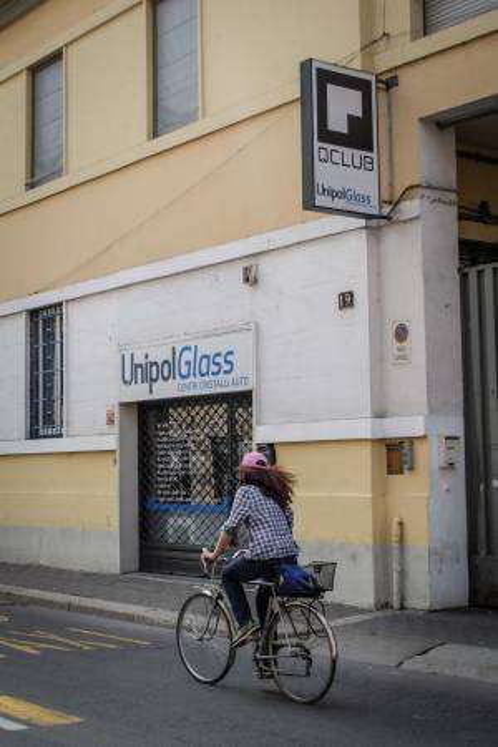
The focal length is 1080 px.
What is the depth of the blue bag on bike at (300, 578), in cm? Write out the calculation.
Endpoints: (278, 586), (321, 587)
Physical span ~ 30.5 cm
Apparent span = sqrt((321 - 278)**2 + (587 - 586)**2) = 43 px
Distance = focal length * physical span / apparent span = 1080 * 30.5 / 43 = 766.0 cm
